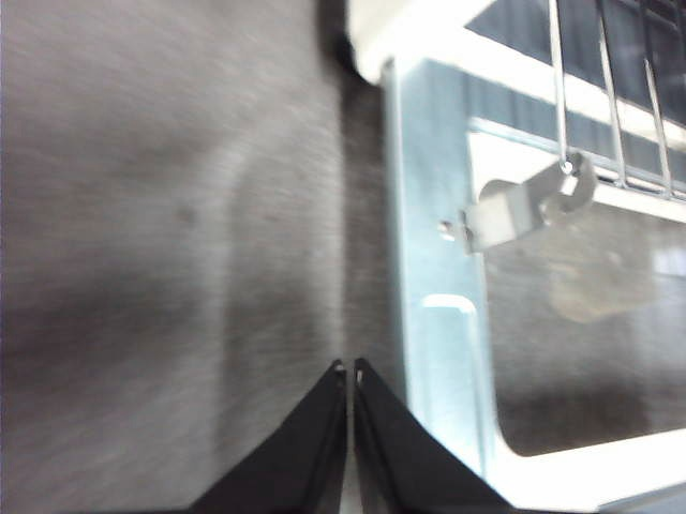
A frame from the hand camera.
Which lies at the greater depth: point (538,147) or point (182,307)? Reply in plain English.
Comparing point (182,307) and point (538,147), the more distant object is point (538,147).
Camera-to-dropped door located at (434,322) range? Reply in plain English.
Along the camera's viewing axis, the dropped door located at (434,322) is 13.8 cm out.
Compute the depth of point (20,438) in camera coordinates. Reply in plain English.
The range from the camera to point (20,438) is 11.8 cm.
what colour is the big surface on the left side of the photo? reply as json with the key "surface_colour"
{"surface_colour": "grey"}
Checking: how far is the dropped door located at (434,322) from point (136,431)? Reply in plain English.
Taking depth into account, the dropped door located at (434,322) and point (136,431) are 8.6 cm apart.
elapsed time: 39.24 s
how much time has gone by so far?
39.24 seconds have gone by.
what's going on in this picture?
it's a close-up of what looks like a toaster oven with its pale-framed door hanging open over a surface, with a dark gripper poking in at the bottom.
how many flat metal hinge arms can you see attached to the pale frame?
just one
